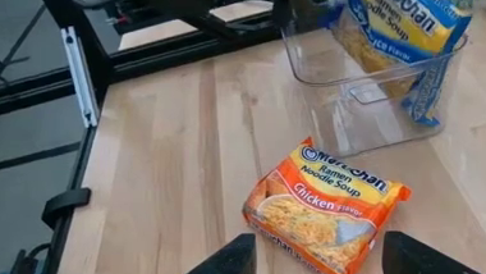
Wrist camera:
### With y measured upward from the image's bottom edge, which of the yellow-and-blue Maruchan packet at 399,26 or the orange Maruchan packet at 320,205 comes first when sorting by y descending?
the yellow-and-blue Maruchan packet

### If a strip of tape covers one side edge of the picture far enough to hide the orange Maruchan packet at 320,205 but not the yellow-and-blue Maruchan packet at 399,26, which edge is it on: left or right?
left

